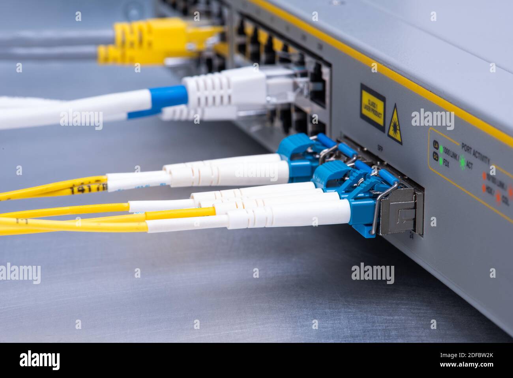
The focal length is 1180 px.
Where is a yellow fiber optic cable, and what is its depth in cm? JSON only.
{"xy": [76, 190], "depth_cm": 29.6}
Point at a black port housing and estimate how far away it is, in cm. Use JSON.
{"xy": [316, 83], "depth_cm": 33.1}
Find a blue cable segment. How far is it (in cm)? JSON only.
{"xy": [162, 100], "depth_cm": 33.1}
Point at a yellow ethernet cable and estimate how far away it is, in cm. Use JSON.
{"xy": [155, 41], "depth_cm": 40.5}
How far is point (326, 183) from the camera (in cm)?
29.4
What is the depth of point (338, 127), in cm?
32.0
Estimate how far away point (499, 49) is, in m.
0.289
